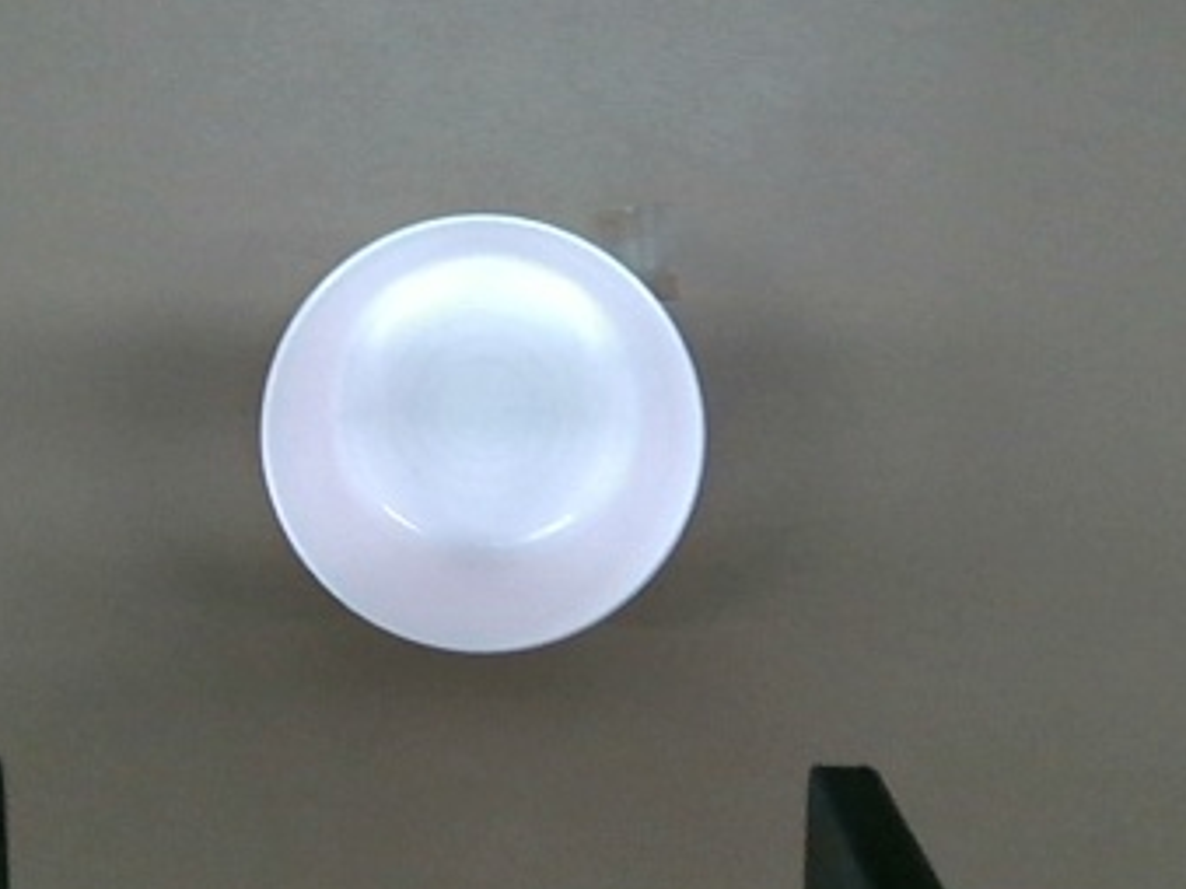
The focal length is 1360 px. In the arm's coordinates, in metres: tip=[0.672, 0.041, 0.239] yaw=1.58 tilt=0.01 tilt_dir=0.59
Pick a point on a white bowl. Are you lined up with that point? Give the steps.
White bowl: at (481, 411)
Going straight down, the gripper lands at: (461, 405)
Error right in the picture: about 0.006 m
Error up in the picture: about -0.001 m
Picture right, in the arm's axes = (cos(yaw), sin(yaw)) = (cos(1.58), sin(1.58)) = (-0.009, 1.000)
Picture up, in the arm's axes = (-sin(yaw), cos(yaw)) = (-1.000, -0.009)
Move = error right * picture right + error up * picture up = 0.006 * (-0.009, 1.000) + (-0.001) * (-1.000, -0.009) = (0.001, 0.006) m
New position = tip + move = (0.672, 0.041) + (0.001, 0.006) = (0.673, 0.047) m
Distance to move = sqrt(0.001^2 + 0.006^2) = 0.006 m
Lined up (within 0.02 m)? 0.006 < 0.02, so yes
